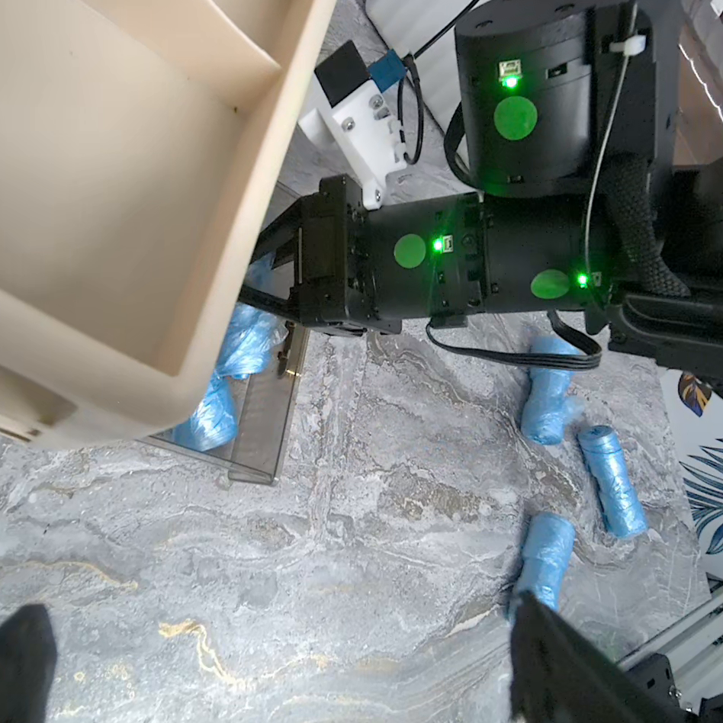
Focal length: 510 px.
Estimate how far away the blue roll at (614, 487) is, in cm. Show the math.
Physical size ≈ 12.2 cm
Edges: (594, 426), (631, 538)
Apparent size = √((631 − 594)² + (538 − 426)²) = 118 px
Distance from the camera = focal length × physical size / apparent size = 510 × 12.2 / 118 = 52.7 cm
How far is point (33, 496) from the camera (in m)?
0.310
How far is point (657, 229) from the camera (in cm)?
20.0
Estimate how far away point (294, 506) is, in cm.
39.3
